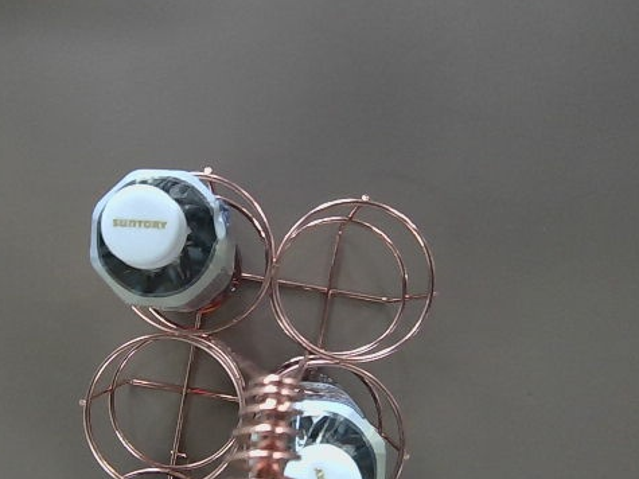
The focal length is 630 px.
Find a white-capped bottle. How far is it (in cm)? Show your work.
Position in the image: (163, 246)
Edge pixels: (90, 240), (232, 240)
Size in pixels = 232 − 90 = 142 px
Physical size ≈ 7.1 cm
Distance from the camera = focal length × physical size / size in pixels = 630 × 7.1 / 142 = 31.5 cm
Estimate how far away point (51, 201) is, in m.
0.48
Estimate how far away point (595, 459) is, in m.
0.45
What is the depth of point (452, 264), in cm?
45.2
